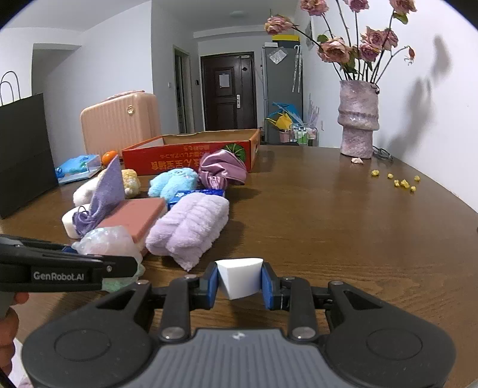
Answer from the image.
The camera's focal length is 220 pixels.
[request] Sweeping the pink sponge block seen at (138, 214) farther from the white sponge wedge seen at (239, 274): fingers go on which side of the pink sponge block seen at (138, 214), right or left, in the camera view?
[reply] right
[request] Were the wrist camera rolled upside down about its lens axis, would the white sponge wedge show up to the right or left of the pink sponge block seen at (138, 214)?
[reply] left
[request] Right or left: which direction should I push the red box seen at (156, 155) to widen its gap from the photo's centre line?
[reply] left
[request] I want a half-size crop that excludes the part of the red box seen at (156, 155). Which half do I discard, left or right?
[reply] left
